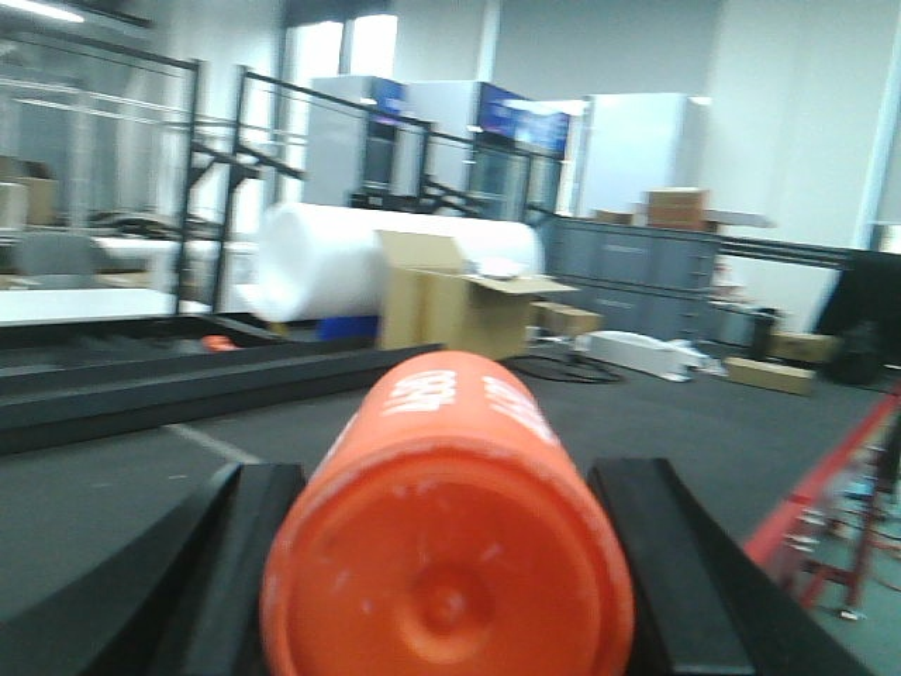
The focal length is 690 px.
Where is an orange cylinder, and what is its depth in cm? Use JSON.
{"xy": [451, 521], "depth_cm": 9.0}
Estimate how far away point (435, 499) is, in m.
0.090
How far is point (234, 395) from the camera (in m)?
1.123
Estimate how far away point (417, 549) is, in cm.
9.0
